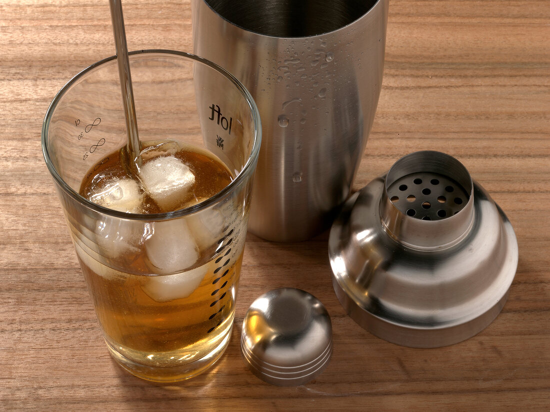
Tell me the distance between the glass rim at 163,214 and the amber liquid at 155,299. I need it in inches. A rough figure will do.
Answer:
Approximately 2 in
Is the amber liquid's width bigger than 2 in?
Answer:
Yes
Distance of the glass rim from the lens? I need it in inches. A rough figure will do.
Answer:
Approximately 15 in
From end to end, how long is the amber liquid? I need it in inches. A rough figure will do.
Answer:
Approximately 4 in
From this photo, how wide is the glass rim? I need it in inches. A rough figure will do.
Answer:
Approximately 3 in
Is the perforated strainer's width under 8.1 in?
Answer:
Yes
